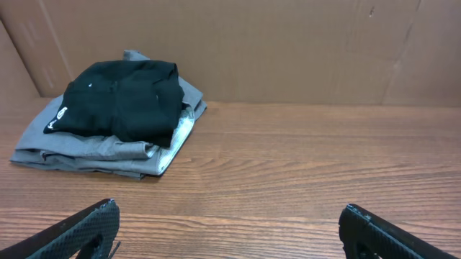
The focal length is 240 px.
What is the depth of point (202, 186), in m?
0.34
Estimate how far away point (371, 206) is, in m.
0.32
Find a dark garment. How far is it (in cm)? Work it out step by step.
Pixel: (122, 101)
Opposite edges: (64, 92), (182, 106)
Span in pixels = sqrt((182 - 64)^2 + (106 - 92)^2) = 119 px
True span: about 20.3 cm
Depth = focal length * true span / span in pixels = 240 * 20.3 / 119 = 40.9 cm
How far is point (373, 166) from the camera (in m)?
0.39
